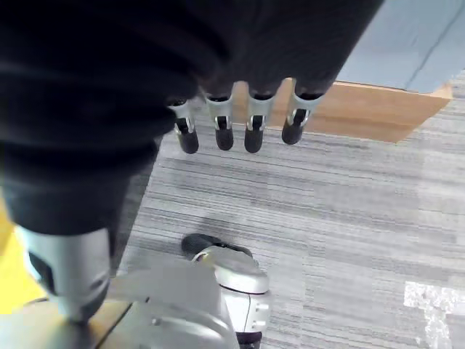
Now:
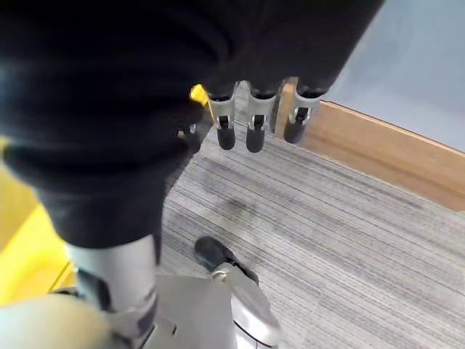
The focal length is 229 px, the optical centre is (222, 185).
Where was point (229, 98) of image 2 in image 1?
on the gripper
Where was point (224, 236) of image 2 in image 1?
[209, 224]
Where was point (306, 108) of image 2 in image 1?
on the gripper
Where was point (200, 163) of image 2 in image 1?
[165, 165]
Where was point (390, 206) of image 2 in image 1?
[342, 153]
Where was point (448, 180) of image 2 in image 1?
[380, 116]
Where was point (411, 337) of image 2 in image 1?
[391, 257]
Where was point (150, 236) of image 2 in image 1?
on the gripper
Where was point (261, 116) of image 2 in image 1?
on the gripper
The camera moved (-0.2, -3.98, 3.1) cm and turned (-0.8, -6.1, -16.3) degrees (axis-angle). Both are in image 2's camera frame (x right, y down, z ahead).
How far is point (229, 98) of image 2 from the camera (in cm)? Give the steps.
In image 1: it moves with the camera, so can't triangulate
Estimated depth ~ 13.6 cm
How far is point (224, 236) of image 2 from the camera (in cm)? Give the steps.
In image 1: (209, 224)
Lens distortion: small
Corrected for the turn = (209, 224) rotated by (0.8, 6.1, 16.3) degrees = (223, 219)
Shift in y = 219 - 236 = -17 px
Pixels from centre = 219 - 185 = 34 px
Depth = (focal length * move down - pixels from centre * move ahead) / shift = (229 * (-3.98) - 34 * 3.1) / (-17) = (-911.42 - 105.4) / (-17) = -1016.82 / (-17) = 59.8 cm
